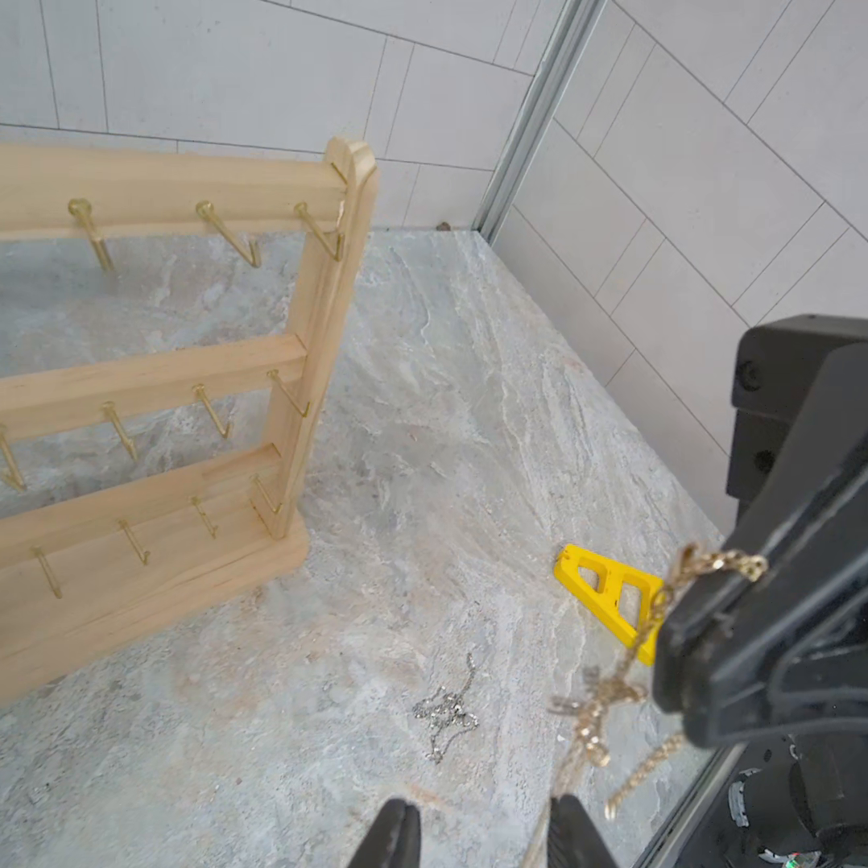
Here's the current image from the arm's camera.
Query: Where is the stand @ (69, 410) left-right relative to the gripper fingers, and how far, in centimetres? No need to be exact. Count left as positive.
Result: +17
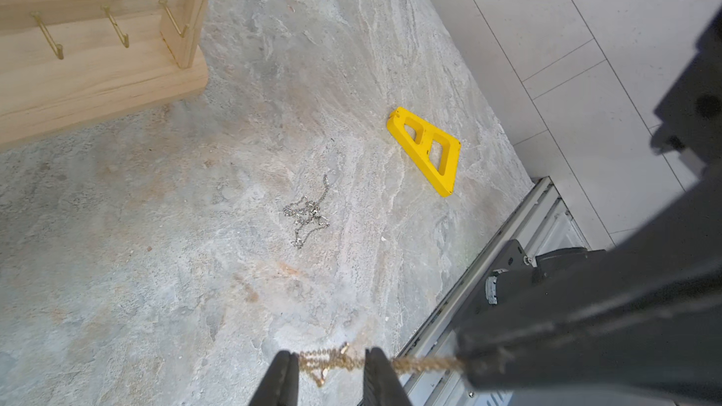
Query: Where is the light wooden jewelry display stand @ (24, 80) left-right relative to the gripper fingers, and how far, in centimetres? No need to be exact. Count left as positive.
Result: +23
